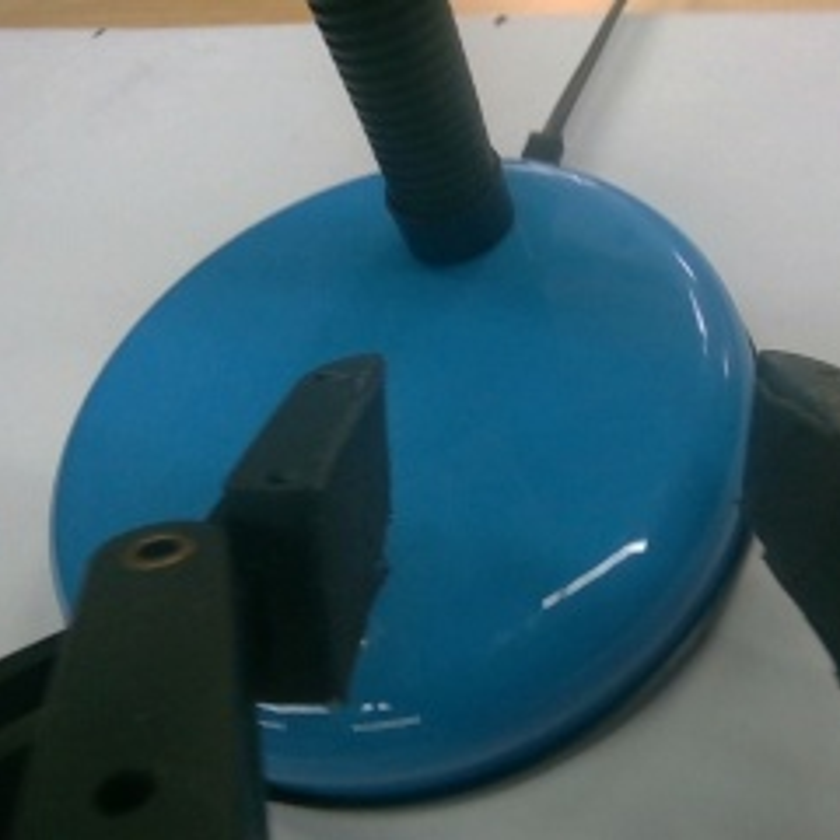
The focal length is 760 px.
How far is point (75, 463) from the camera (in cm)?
14.6
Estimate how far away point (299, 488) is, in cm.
7.1
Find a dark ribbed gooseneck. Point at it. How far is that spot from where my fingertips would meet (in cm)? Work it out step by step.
Where the fingertips would meet: pixel (573, 463), depth ≈ 11.2 cm
Dark ribbed gooseneck: pixel (418, 113), depth ≈ 13.3 cm
Forward = object depth - fingertip depth = 13.3 - 11.2 = 2.1 cm
Right of the fingertips ≈ -2.5 cm
Down from the fingertips ≈ -6.0 cm
Total distance = √(forward² + right² + down²) = √(2.1² + (-2.5)² + (-6.0)²) = 6.8 cm
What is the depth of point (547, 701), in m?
0.111
